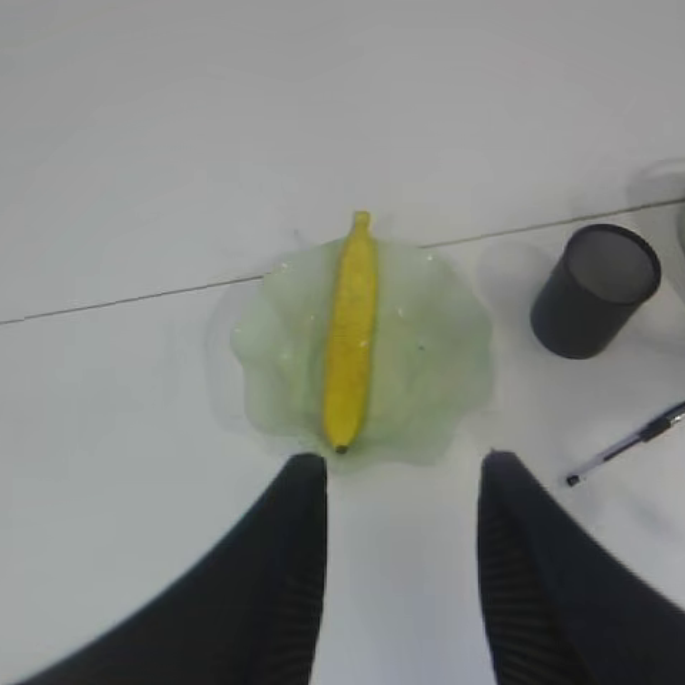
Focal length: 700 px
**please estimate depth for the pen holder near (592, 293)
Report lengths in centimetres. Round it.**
56 centimetres from the camera.

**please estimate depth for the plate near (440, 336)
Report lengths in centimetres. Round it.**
63 centimetres from the camera.

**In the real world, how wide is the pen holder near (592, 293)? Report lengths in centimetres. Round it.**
Looks like 8 centimetres.

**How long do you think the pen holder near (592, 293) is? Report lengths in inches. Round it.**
I make the pen holder near (592, 293) about 5 inches.

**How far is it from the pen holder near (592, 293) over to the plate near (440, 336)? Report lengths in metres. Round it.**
0.14 metres or so.

